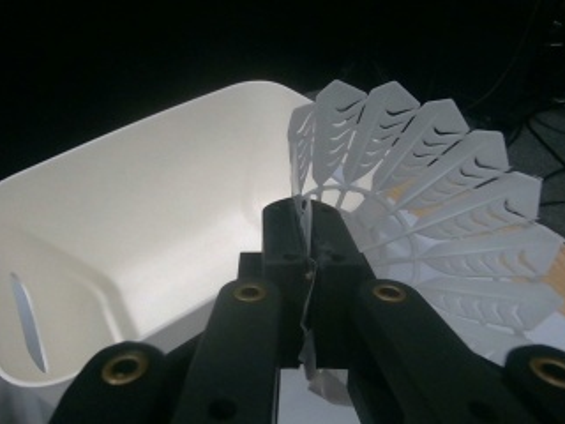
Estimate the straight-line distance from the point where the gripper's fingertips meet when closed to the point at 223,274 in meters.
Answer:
0.28

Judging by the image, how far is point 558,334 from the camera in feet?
1.05

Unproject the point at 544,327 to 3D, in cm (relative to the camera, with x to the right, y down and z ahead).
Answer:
(21.3, 9.4, 32.4)

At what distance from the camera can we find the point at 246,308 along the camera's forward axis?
0.07 m

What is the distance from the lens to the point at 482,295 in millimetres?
137

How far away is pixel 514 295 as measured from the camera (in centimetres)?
12.9

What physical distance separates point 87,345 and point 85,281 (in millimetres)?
73

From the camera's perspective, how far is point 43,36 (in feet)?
3.18

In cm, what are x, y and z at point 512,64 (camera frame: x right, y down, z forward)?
(71.0, -45.6, 122.3)

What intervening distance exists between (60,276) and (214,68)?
3.721 feet

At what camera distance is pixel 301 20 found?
4.577ft

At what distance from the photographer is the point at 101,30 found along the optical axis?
1043mm

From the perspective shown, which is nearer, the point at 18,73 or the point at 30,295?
the point at 30,295

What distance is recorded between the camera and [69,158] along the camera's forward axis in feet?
0.95

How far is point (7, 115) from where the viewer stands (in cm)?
102.4

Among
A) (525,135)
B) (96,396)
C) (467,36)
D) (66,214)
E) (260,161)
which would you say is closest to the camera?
(96,396)

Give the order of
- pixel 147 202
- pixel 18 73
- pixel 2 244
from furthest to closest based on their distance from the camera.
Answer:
pixel 18 73 > pixel 147 202 > pixel 2 244

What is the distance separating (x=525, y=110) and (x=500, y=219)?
5.480 ft

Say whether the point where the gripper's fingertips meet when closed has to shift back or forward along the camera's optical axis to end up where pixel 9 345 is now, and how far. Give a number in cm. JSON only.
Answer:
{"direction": "forward", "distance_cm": 8.1}

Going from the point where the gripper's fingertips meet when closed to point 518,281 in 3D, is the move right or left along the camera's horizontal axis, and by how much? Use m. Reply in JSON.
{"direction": "right", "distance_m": 0.075}

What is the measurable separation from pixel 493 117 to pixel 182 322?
160.0 cm

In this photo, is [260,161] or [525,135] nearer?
[260,161]

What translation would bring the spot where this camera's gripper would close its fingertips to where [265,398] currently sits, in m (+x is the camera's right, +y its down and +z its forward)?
(-0.004, 0.018, -0.063)

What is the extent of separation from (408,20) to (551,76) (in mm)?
658

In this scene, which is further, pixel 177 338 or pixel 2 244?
pixel 2 244

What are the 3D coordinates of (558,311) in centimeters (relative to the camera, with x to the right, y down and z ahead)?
(24.7, 8.9, 35.8)

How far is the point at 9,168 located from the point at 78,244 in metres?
1.02
